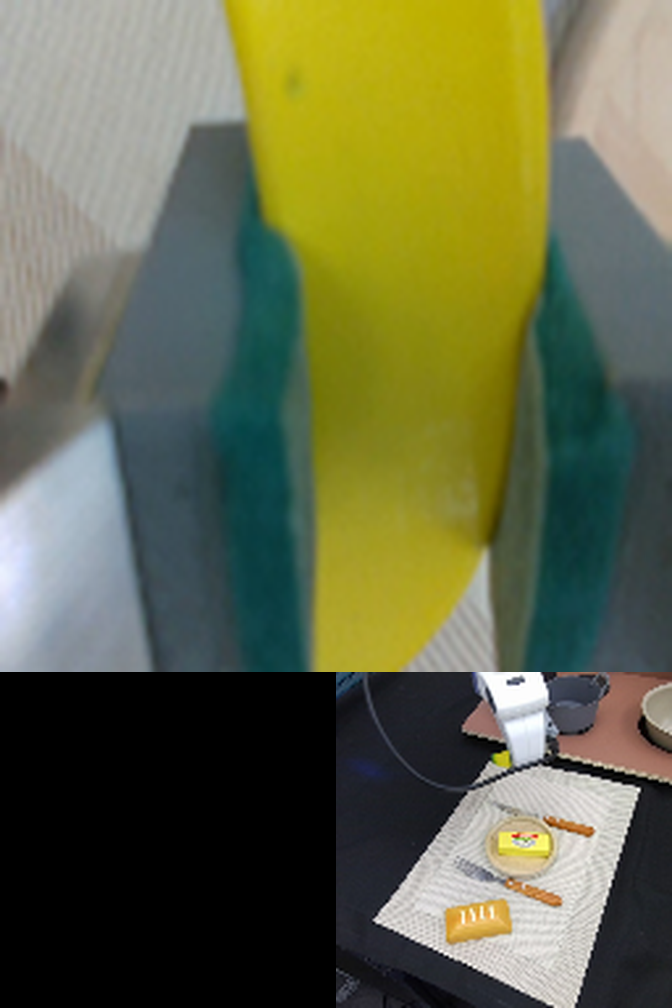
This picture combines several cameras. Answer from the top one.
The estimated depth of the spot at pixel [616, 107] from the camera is 6.2 inches.
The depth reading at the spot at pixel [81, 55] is 6.2 inches.
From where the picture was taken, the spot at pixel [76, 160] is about 6.5 inches away.
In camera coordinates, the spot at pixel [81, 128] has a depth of 6.4 inches.
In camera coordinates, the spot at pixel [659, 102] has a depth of 6.2 inches.
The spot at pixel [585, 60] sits 5.7 inches from the camera.
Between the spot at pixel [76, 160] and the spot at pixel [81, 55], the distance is 0.8 inches.
